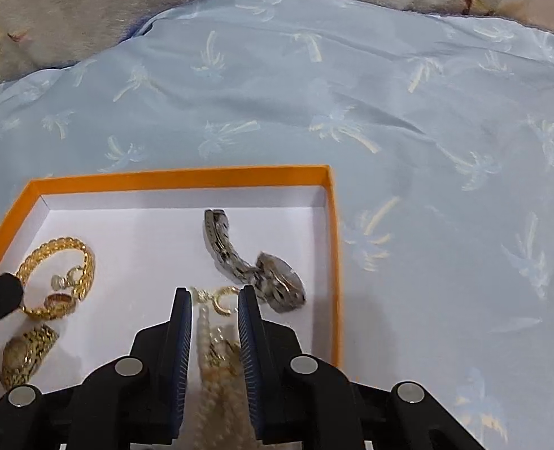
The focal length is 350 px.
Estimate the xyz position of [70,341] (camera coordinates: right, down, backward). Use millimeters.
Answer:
(-108, 64, -156)

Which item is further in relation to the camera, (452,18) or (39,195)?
(452,18)

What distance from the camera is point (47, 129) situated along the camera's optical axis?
0.28 m

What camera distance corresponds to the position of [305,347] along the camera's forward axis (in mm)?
152

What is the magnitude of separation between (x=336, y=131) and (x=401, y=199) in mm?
73

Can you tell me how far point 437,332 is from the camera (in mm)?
150

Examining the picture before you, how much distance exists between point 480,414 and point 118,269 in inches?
8.11

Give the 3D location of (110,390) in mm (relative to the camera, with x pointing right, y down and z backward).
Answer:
(-35, 37, -65)

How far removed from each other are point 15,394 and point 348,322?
0.14 meters

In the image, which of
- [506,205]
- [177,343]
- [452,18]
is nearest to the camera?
[177,343]

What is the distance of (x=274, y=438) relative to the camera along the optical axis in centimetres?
6.6

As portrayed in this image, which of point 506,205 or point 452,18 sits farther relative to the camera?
point 452,18

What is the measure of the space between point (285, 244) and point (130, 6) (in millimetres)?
334

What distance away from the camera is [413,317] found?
0.16m

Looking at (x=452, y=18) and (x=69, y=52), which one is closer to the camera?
(x=452, y=18)

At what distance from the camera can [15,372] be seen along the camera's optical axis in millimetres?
131

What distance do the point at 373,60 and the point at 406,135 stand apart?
7.0 cm

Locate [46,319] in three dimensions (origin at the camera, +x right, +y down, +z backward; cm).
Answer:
(-13.0, 5.7, -16.4)

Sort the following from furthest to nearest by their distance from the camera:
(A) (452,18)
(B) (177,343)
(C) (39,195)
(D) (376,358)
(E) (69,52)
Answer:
1. (E) (69,52)
2. (A) (452,18)
3. (C) (39,195)
4. (D) (376,358)
5. (B) (177,343)

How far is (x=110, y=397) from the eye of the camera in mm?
63

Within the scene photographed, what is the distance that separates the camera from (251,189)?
19.8cm

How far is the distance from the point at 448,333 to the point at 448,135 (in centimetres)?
14.4

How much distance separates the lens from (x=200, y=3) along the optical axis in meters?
0.31
